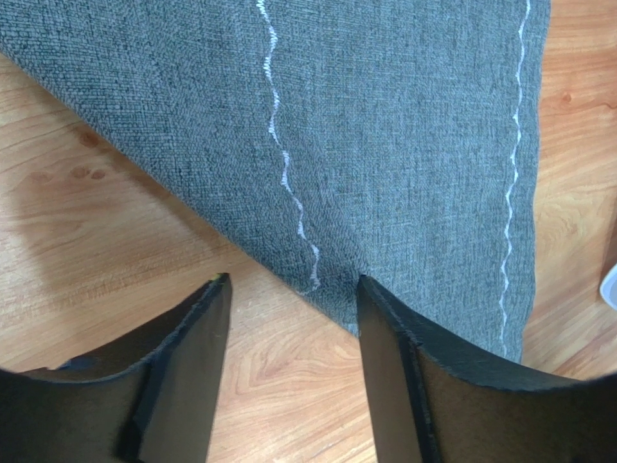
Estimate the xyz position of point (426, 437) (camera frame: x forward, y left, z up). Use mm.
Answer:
(75, -21, -37)

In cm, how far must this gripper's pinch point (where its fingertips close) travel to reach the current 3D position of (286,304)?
3.4

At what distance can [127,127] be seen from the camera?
0.118 meters

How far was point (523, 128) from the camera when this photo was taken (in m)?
0.239

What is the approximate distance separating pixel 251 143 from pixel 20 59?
0.072m

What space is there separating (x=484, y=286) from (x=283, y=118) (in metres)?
0.163

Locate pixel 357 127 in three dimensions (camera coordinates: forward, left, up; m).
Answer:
(0.184, -0.021, 0.046)

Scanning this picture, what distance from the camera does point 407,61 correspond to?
0.193 metres

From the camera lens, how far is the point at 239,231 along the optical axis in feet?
0.492

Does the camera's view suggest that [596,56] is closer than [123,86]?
No

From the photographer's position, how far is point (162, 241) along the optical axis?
0.149 metres

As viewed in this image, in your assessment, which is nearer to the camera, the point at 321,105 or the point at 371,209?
the point at 321,105

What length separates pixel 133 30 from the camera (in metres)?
0.123

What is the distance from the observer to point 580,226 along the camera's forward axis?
301 mm

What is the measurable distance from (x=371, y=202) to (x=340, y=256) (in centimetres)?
3.1

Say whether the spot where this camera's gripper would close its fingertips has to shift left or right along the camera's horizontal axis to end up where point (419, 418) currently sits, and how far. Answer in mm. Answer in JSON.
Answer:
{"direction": "right", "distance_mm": 27}

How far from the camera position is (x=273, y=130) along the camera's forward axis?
0.159 m

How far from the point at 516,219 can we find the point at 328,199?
13.3 centimetres

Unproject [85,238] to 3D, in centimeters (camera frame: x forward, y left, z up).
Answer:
(13.6, 7.4, -0.2)

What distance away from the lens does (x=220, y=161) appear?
0.470 feet

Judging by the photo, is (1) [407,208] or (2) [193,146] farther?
(1) [407,208]

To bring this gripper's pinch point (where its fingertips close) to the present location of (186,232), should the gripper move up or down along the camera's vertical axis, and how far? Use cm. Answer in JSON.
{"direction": "up", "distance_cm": 2.0}

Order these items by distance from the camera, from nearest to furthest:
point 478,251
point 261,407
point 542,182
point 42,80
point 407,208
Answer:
1. point 42,80
2. point 261,407
3. point 407,208
4. point 478,251
5. point 542,182

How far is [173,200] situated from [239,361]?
0.238 feet

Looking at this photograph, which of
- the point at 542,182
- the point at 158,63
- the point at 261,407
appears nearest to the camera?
the point at 158,63

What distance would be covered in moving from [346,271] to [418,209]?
5.4 centimetres

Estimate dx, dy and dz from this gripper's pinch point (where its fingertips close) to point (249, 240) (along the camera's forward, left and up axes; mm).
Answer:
(4, 17, 17)
